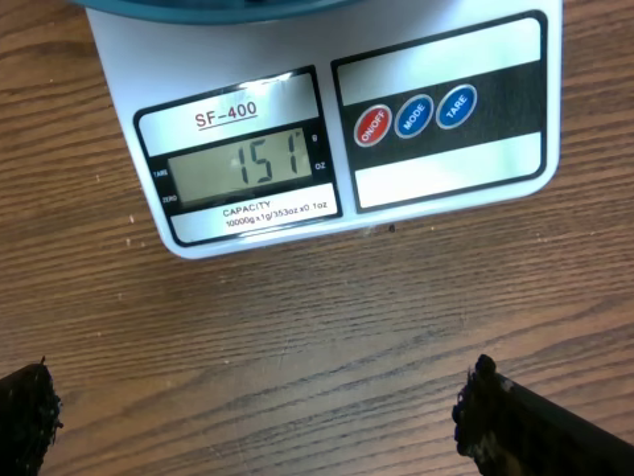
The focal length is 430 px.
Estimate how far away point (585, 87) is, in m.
0.16
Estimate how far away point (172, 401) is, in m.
0.22
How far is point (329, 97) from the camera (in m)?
0.15
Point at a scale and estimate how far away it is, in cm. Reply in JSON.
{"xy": [361, 114], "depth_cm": 15.1}
